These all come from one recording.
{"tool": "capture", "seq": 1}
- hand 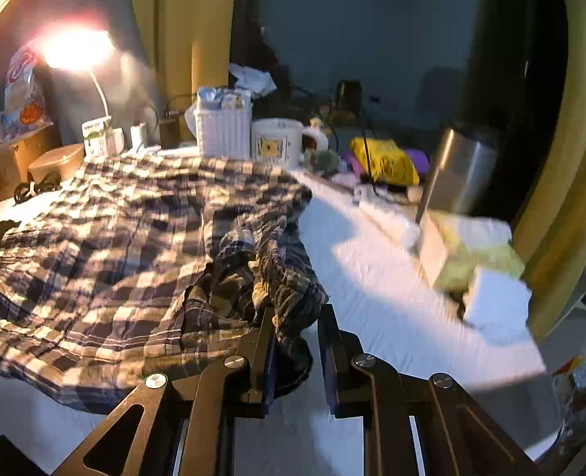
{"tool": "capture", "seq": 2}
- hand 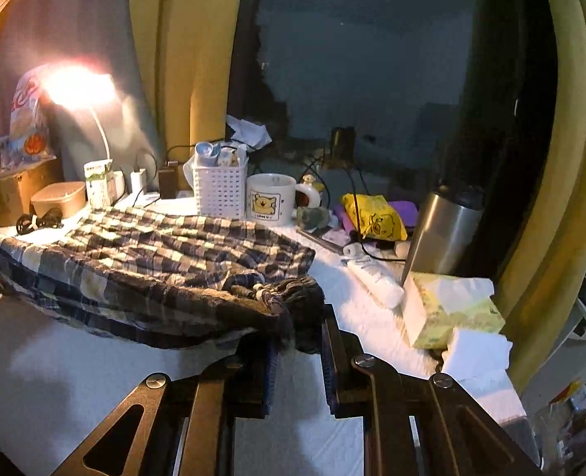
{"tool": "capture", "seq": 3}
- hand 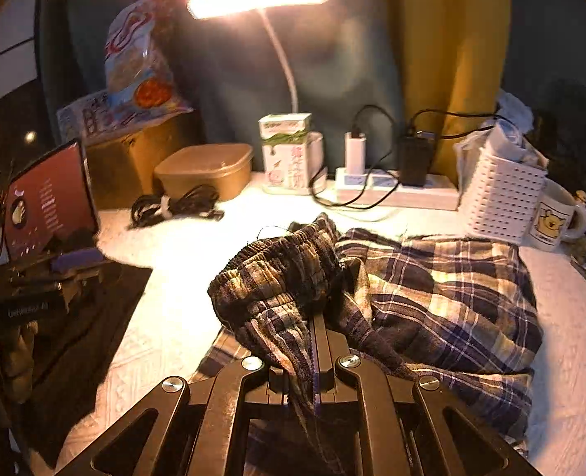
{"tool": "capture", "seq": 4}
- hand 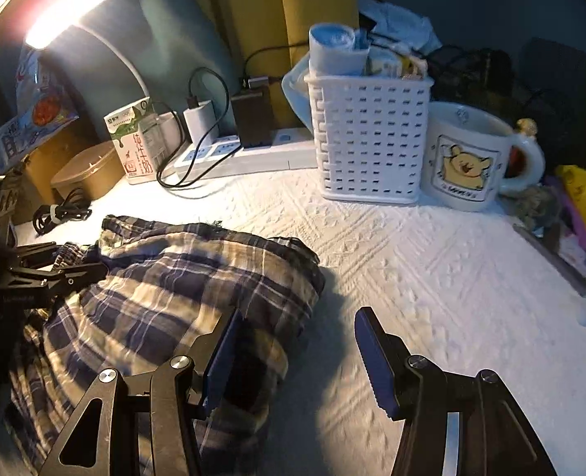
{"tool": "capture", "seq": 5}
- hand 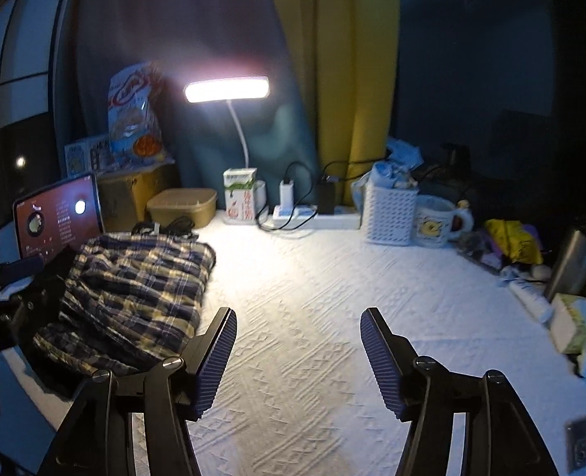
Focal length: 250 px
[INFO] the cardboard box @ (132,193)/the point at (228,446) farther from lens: cardboard box @ (132,193)
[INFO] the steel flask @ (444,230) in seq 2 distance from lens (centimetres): 28
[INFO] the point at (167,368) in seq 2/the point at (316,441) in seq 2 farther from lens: point at (167,368) in seq 2
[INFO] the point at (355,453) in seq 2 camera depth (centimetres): 15
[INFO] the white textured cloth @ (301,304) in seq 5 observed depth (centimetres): 34
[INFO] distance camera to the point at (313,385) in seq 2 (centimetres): 21
